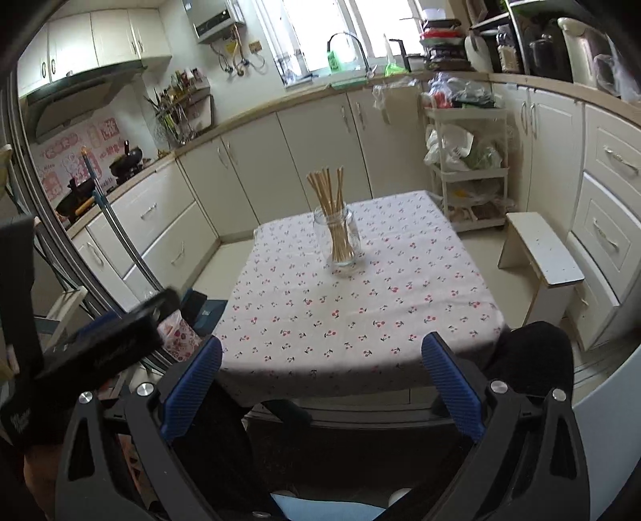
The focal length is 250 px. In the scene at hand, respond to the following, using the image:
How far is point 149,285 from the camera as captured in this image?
1.096 metres

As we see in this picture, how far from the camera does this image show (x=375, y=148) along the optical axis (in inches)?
44.12

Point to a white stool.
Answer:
[541,257]

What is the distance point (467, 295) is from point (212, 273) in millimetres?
1482

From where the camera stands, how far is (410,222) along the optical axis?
55.9 cm

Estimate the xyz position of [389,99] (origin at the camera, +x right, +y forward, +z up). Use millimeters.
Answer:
(285, 843, 720)

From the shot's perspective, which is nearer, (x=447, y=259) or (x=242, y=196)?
(x=447, y=259)

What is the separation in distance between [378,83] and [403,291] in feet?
3.336

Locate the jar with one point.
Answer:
[341,241]

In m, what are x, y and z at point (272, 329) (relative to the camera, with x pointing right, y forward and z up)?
(-0.088, 0.424, -0.108)

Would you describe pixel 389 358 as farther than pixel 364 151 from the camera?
No

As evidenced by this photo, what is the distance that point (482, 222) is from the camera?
1.009 metres

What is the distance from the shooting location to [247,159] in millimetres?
1273

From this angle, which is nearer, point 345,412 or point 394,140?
point 345,412

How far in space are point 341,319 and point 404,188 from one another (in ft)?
3.511

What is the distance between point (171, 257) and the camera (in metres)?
1.260

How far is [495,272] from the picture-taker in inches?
34.02

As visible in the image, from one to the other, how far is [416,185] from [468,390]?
4.331 feet

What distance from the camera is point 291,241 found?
0.641 meters
